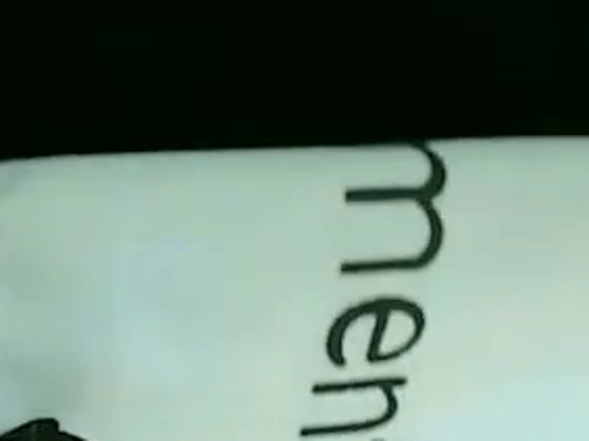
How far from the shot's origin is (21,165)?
0.141 m

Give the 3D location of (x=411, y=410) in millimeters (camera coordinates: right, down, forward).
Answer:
(21, 34, 172)

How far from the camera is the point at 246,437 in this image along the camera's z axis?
162 millimetres

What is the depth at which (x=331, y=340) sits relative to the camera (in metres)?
0.165

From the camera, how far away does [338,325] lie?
0.165 m

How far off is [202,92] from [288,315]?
1.61 inches

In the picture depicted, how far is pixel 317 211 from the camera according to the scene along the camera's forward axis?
0.525 feet

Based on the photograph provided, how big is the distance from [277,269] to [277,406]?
24 millimetres

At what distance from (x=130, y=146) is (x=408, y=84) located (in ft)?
0.147

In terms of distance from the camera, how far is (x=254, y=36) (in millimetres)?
145

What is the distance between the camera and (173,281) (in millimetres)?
153

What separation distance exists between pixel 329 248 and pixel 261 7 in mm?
42

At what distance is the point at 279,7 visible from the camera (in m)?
0.145

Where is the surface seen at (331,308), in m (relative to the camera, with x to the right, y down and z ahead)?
(0.006, 0.015, 0.164)

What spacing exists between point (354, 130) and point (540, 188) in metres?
0.037

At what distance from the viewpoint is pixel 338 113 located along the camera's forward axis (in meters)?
0.153

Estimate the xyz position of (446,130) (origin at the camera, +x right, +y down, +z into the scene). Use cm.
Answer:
(2.4, -1.4, 16.1)
